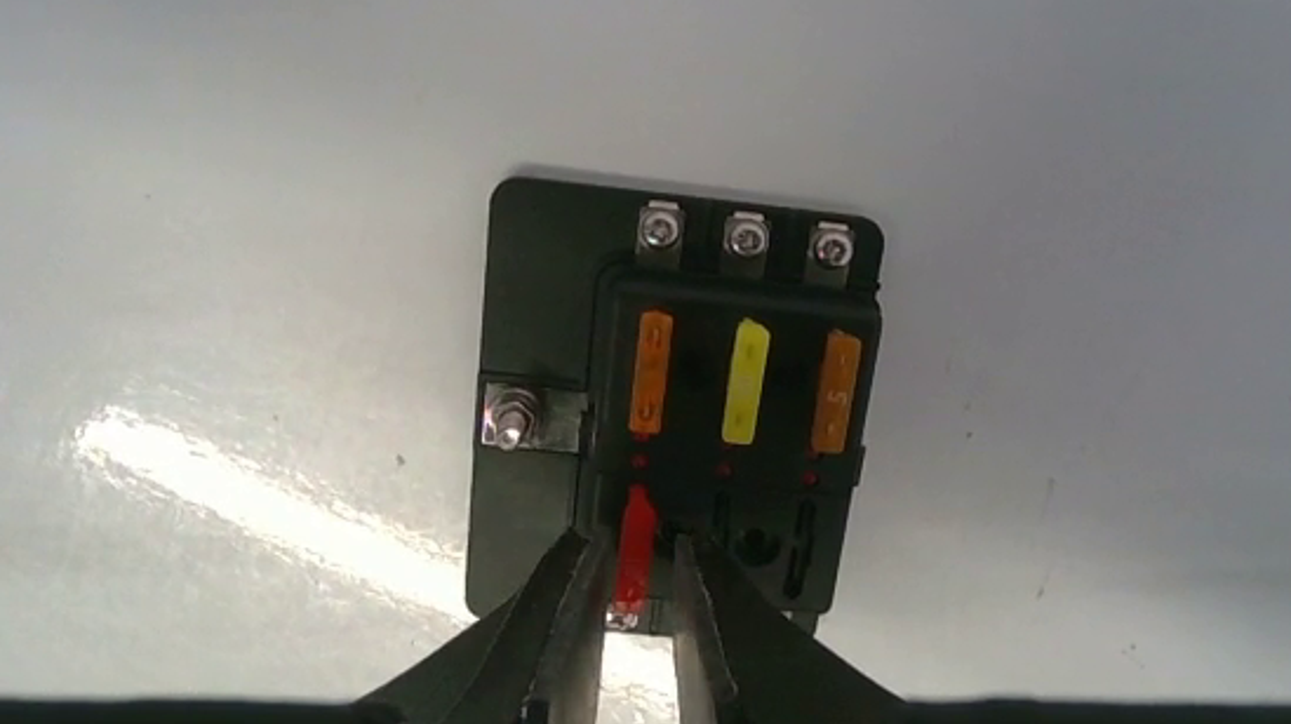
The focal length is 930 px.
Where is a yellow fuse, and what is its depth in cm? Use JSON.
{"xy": [751, 344], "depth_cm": 15.1}
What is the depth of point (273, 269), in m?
0.172
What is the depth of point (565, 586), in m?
0.114
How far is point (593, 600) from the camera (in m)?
0.129
